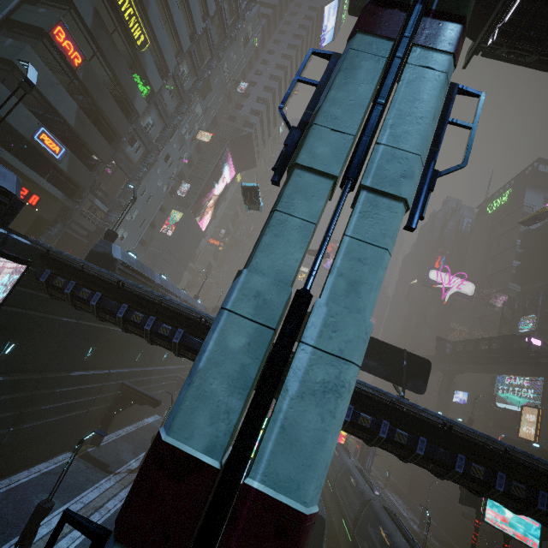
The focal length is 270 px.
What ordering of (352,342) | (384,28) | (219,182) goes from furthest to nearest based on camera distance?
(219,182) > (384,28) > (352,342)

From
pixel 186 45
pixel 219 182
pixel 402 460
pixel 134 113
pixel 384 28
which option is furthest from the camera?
pixel 219 182

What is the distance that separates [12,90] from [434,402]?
96350 mm

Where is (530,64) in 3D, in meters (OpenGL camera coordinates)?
(13.14, 10.73, -14.04)

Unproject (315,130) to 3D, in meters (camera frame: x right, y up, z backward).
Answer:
(0.73, 2.52, -4.82)

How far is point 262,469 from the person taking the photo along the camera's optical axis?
331 cm

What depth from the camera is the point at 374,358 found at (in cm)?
1594

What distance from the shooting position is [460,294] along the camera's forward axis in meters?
76.6

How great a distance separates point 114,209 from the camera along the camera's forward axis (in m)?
29.3

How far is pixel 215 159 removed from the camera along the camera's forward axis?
4684 cm

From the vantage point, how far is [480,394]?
60.2 meters

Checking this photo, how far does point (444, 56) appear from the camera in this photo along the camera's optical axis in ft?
17.2

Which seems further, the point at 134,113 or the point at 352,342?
the point at 134,113

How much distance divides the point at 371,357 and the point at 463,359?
41.9 m

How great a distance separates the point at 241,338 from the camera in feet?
12.4

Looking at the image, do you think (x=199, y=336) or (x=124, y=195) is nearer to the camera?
(x=199, y=336)

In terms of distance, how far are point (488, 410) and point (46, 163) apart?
72.3m

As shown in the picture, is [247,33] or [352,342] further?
[247,33]

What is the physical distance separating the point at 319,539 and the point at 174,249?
39520mm

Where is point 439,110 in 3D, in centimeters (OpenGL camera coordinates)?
(307, 303, -508)

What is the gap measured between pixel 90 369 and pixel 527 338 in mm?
48658

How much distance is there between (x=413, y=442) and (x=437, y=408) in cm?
5380

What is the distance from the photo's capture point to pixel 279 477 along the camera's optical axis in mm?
3283
